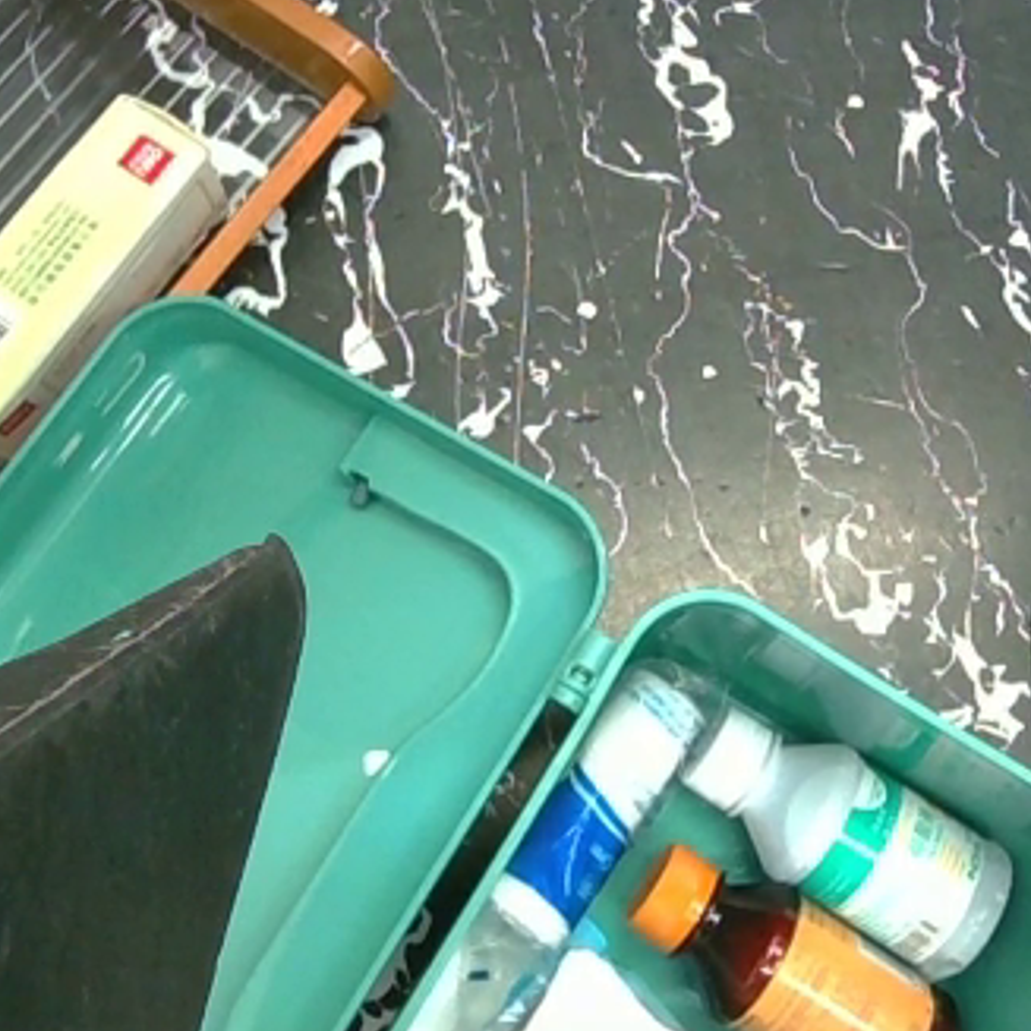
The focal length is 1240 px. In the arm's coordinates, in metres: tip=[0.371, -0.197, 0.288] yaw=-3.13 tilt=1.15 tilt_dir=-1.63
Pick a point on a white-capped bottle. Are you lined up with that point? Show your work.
White-capped bottle: at (840, 827)
Spot straight below the gripper: (568, 676)
Error right in the image ≈ 0.087 m
Error up in the image ≈ -0.037 m
Image right, in the arm's axes = (cos(yaw), sin(yaw)) = (cos(-3.13), sin(-3.13)) = (-1.000, -0.012)
Image up, in the arm's axes = (-sin(yaw), cos(yaw)) = (0.012, -1.000)
Move = error right × image right + error up × image up = 0.087 × (-1.000, -0.012) + (-0.037) × (0.012, -1.000) = (-0.087, 0.036) m
Goal = tip + move = (0.371, -0.197) + (-0.087, 0.036) = (0.284, -0.161) m
Length of the move = √((-0.087)² + 0.036²) = 0.094 m
Lined up (within 0.02 m)? 0.094 ≥ 0.02, so no
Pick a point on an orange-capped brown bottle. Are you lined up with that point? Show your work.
Orange-capped brown bottle: at (840, 1013)
Spot straight below the gripper: (568, 676)
Error right in the image ≈ 0.085 m
Error up in the image ≈ -0.087 m
Image right, in the arm's axes = (cos(yaw), sin(yaw)) = (cos(-3.13), sin(-3.13)) = (-1.000, -0.012)
Image up, in the arm's axes = (-sin(yaw), cos(yaw)) = (0.012, -1.000)
Move = error right × image right + error up × image up = 0.085 × (-1.000, -0.012) + (-0.087) × (0.012, -1.000) = (-0.086, 0.086) m
Goal = tip + move = (0.371, -0.197) + (-0.086, 0.086) = (0.285, -0.111) m
Length of the move = √((-0.086)² + 0.086²) = 0.122 m
Lined up (within 0.02 m)? 0.122 ≥ 0.02, so no
